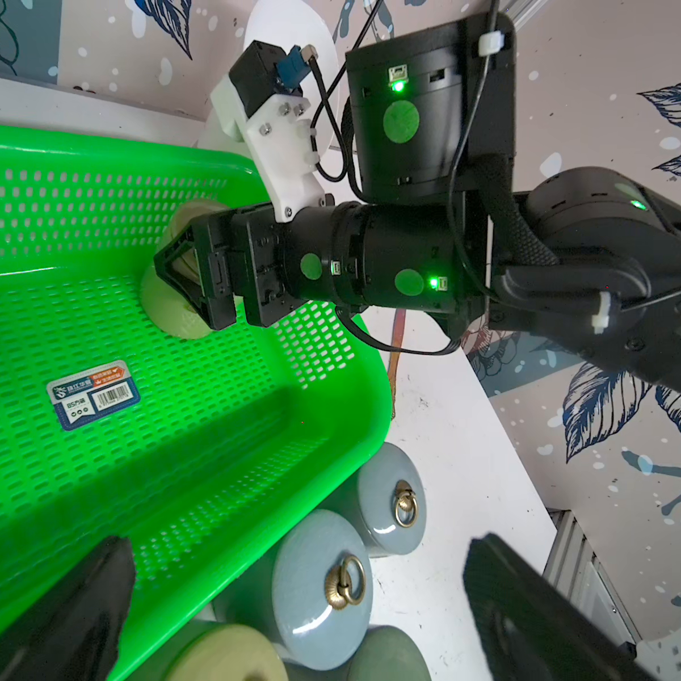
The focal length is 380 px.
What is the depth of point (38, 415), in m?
0.254
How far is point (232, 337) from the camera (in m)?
0.376
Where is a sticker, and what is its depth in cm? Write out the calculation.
Pixel: (99, 391)
Opposite edges: (84, 371), (103, 417)
Size in pixels = √((103 − 84)² + (417 − 371)²) = 50 px
Actual size ≈ 3.5 cm
Depth = focal length × actual size / size in pixels = 380 × 3.5 / 50 = 26.6 cm
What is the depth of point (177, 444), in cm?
30.2
